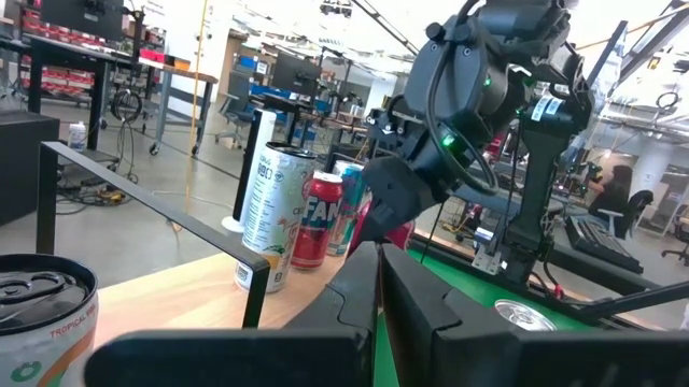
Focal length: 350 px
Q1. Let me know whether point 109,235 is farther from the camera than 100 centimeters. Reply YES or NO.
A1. YES

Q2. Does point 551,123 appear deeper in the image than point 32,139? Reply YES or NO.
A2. NO

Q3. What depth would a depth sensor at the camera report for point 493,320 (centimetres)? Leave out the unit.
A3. 6.0

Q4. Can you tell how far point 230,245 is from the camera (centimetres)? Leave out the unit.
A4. 16.7

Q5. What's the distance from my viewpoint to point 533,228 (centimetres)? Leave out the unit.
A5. 64.2

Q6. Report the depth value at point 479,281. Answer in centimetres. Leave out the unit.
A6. 71.9

